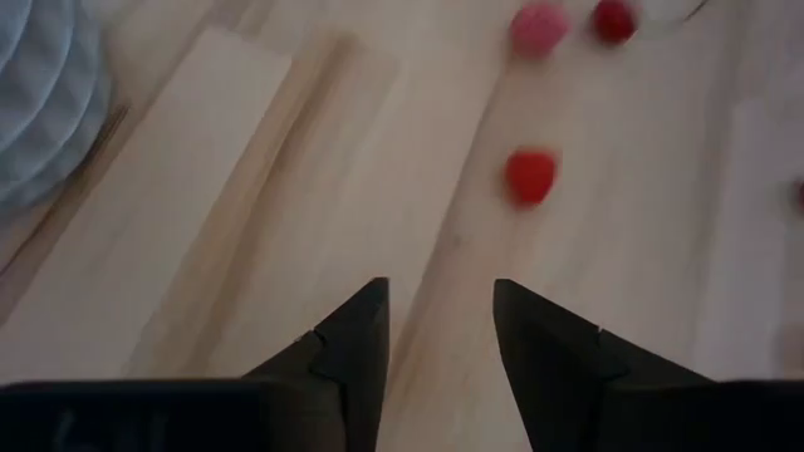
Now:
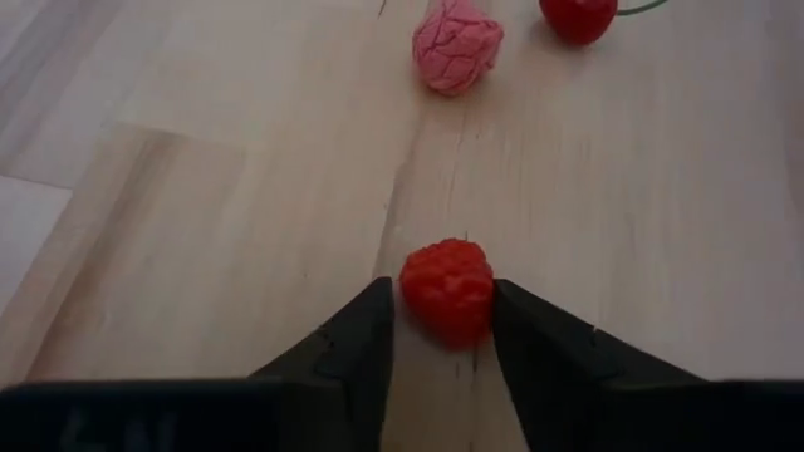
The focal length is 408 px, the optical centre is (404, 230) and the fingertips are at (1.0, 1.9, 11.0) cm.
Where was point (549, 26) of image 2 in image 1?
[596, 29]
